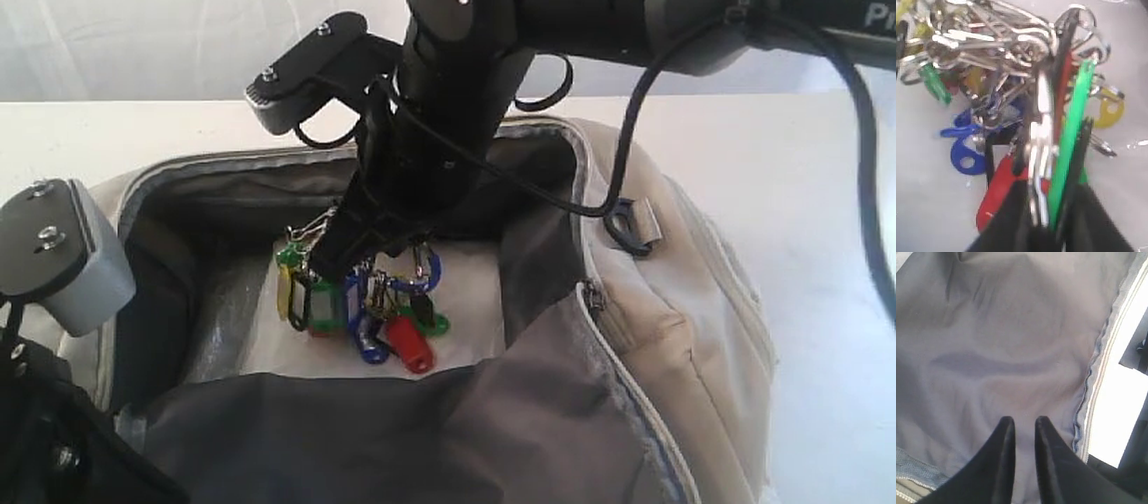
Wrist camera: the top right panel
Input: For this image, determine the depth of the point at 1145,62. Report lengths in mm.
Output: approximately 232mm
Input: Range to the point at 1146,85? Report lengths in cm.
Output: approximately 23.2cm
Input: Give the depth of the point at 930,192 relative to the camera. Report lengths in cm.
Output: approximately 22.6cm
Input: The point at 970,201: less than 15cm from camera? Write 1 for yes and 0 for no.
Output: 0
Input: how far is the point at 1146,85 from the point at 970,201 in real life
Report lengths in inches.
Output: approximately 4.1in
